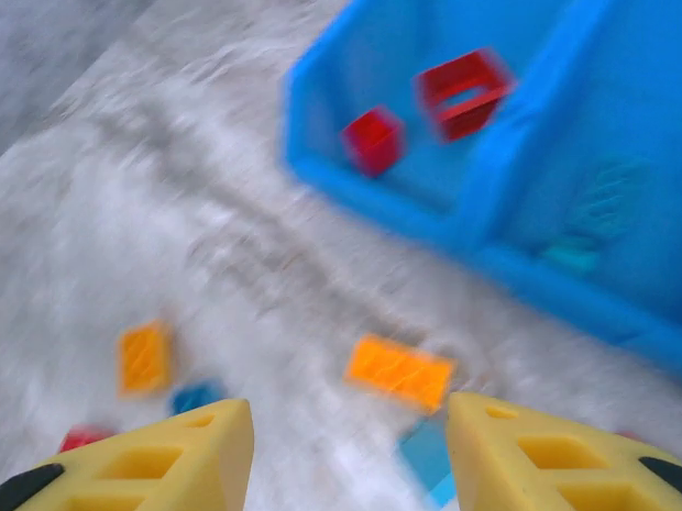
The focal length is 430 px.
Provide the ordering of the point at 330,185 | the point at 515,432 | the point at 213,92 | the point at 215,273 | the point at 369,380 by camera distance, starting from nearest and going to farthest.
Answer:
the point at 515,432
the point at 369,380
the point at 330,185
the point at 215,273
the point at 213,92

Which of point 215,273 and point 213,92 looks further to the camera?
point 213,92

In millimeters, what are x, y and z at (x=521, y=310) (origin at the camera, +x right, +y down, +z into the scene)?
(130, 39, 306)

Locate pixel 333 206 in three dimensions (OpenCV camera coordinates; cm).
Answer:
(-0.6, -4.3, 37.5)

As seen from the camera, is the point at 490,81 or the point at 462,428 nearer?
the point at 462,428

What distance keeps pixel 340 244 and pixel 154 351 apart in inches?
6.54

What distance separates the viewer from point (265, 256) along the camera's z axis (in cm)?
36.7

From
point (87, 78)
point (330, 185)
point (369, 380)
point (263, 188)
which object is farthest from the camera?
point (87, 78)

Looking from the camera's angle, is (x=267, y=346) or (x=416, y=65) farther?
(x=416, y=65)

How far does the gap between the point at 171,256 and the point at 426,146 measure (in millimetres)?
248

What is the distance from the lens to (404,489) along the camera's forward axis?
10.80 inches

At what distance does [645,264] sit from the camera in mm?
299

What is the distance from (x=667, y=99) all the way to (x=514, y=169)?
20.7 centimetres

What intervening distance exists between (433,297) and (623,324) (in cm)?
12.3

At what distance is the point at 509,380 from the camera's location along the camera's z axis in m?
0.29

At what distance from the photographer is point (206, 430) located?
0.247ft

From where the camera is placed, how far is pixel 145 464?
7.2cm

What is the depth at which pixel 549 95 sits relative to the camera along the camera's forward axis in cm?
24.4

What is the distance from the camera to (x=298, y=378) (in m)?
0.32

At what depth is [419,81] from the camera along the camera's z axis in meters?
0.38

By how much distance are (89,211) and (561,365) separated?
44.2cm

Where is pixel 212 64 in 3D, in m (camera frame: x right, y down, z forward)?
(-0.146, -0.219, 0.487)

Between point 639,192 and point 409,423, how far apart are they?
9.59 inches
